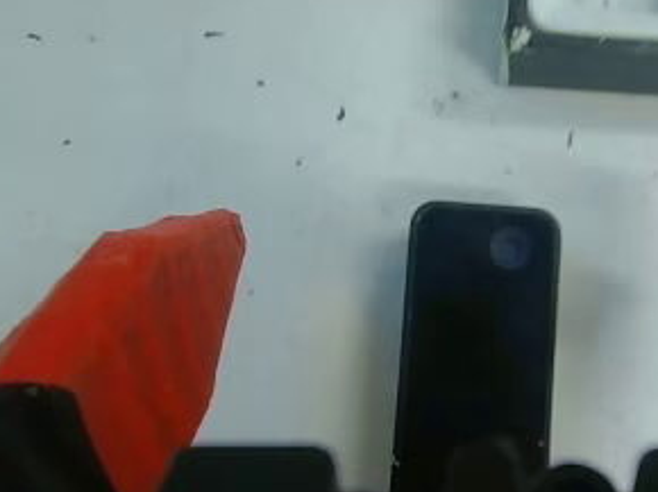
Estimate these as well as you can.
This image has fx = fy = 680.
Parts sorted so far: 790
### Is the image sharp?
No, the image is rather soft and blurry.

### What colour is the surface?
The surface is whitish with small dark specks.

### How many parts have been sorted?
So far, 790 parts have been sorted.

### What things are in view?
A red-orange pointed object, a black phone-like object, a dark-edged object with a white top, dark shapes along the bottom edge, and a speckled white surface.

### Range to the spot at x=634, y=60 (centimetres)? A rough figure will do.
Around 12 centimetres

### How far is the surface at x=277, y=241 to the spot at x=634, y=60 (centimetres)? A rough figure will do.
Around 8 centimetres

